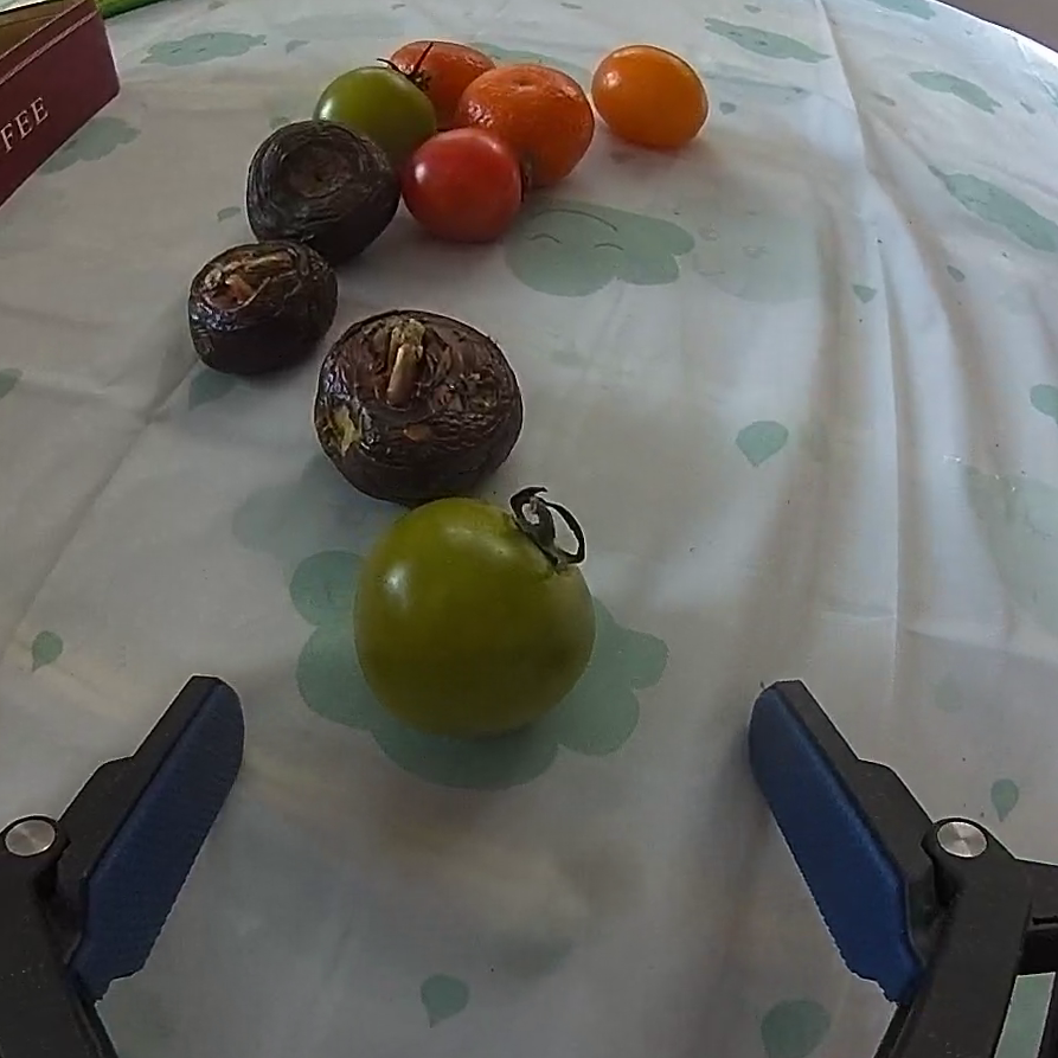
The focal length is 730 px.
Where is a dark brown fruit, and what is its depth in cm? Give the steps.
Position in the image: (417, 409)
Opposite edges: (315, 384), (519, 434)
Size in the image = √((519 - 315)² + (434 - 384)²) = 210 px
True size ≈ 4.0 cm
Distance from the camera = focal length · true size / size in the image = 730 · 4.0 / 210 = 13.9 cm
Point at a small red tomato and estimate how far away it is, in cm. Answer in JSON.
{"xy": [462, 186], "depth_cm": 17.4}
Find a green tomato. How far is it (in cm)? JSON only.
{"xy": [474, 622], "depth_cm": 9.6}
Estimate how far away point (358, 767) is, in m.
0.115
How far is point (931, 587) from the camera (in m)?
0.134
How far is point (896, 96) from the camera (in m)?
0.282
